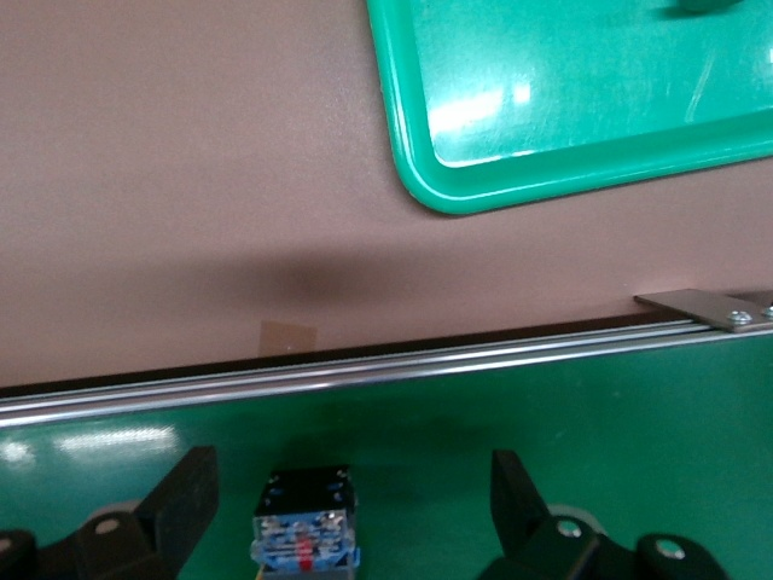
State the lateral offset of the green tray seen at column 522, row 102 with respect to the gripper tips. Use m.
=> right 0.076 m
How much does the wrist need to advance for the fingertips to be even with the green tray seen at column 522, row 102 (m)?
=> approx. 0.080 m
Up-down offset from the TCP line to the green tray seen at column 522, row 102, per the wrist camera (m)?
=> up 0.144 m
